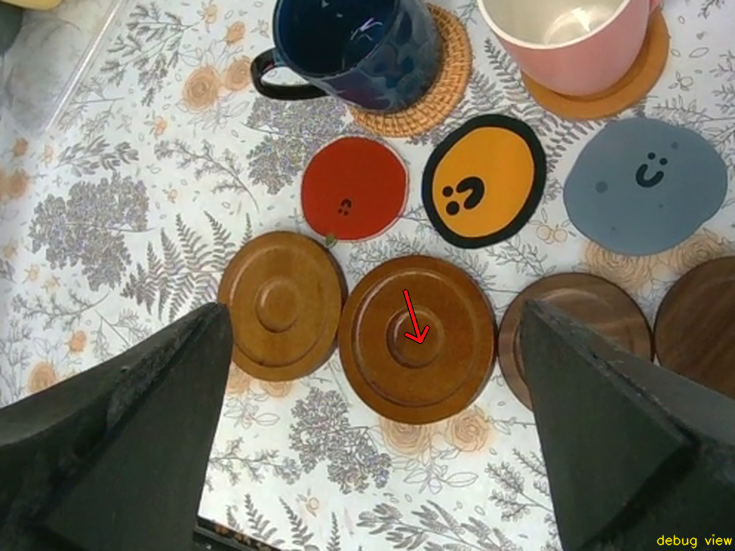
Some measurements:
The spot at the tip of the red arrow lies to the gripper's right.
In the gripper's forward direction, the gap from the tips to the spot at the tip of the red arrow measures 134 millimeters.
